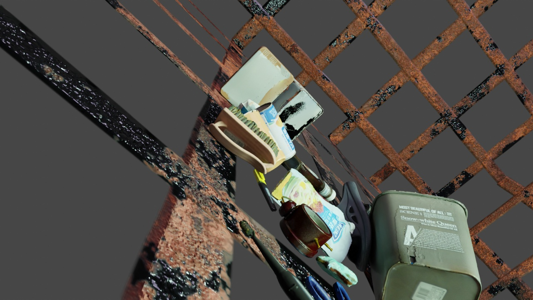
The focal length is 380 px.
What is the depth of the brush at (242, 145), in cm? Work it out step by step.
Edges: (217, 116), (273, 166)
Actual span parallel to the image plane ≈ 14.6 cm
Span in pixels = √((273 - 217)² + (166 - 116)²) = 75 px
Distance = focal length · actual span / span in pixels = 380 · 14.6 / 75 = 74.0 cm
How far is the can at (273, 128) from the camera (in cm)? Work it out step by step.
Edges: (263, 104), (293, 156)
Actual span parallel to the image plane ≈ 14.0 cm
Span in pixels = √((293 - 263)² + (156 - 104)²) = 60 px
Distance = focal length · actual span / span in pixels = 380 · 14.0 / 60 = 88.7 cm
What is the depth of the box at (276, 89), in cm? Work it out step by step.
Edges: (241, 67), (303, 130)
Actual span parallel to the image plane ≈ 25.3 cm
Span in pixels = √((303 - 241)² + (130 - 67)²) = 88 px
Distance = focal length · actual span / span in pixels = 380 · 25.3 / 88 = 109.2 cm
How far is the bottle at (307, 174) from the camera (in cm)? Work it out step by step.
Edges: (288, 159), (333, 200)
Actual span parallel to the image plane ≈ 16.7 cm
Span in pixels = √((333 - 288)² + (200 - 159)²) = 61 px
Distance = focal length · actual span / span in pixels = 380 · 16.7 / 61 = 104.0 cm
